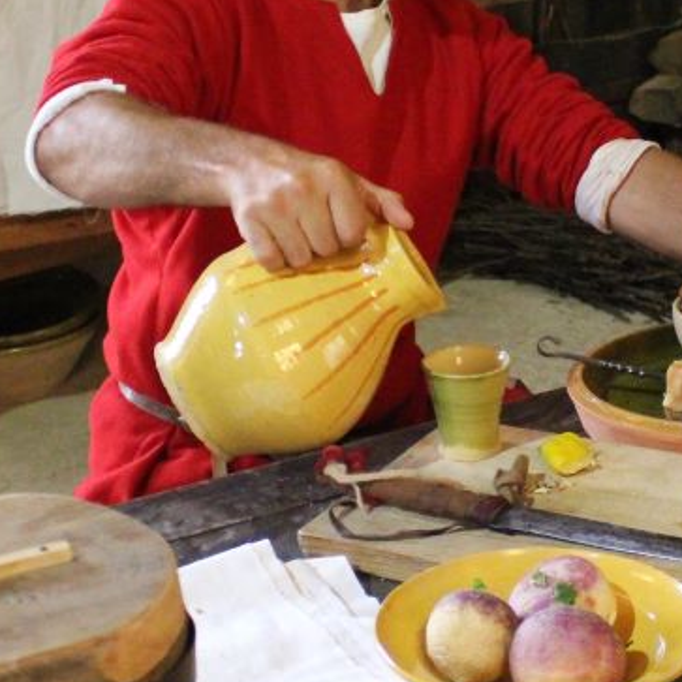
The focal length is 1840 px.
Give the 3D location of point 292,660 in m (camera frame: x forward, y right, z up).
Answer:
(1.47, -0.04, -0.25)

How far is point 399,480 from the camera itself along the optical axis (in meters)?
1.69

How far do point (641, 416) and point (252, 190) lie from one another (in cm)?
44

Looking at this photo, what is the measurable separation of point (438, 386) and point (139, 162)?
418mm

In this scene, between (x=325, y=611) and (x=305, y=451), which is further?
(x=305, y=451)

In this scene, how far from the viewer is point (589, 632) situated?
4.41 ft

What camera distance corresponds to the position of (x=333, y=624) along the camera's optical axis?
4.98 ft

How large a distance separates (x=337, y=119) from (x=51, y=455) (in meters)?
1.86

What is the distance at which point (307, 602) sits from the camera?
1557 millimetres

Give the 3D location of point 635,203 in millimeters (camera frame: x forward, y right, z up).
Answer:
(2261, 364, 169)

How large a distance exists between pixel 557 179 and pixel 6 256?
6.40 ft

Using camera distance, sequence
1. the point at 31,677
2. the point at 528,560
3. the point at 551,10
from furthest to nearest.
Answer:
the point at 551,10 → the point at 528,560 → the point at 31,677

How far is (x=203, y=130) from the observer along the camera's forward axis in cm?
187

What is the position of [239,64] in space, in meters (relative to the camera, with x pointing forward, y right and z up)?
(2.22, -0.12, 0.34)

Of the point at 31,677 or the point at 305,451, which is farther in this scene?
the point at 305,451

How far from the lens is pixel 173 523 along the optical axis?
5.77ft

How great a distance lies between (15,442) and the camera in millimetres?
4013

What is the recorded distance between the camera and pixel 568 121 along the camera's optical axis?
234cm

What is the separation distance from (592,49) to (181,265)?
2.76 meters

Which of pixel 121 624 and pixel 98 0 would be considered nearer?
pixel 121 624

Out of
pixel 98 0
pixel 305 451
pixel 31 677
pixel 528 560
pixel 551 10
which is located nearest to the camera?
pixel 31 677

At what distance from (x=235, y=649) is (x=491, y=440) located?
39cm

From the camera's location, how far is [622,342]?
196 centimetres
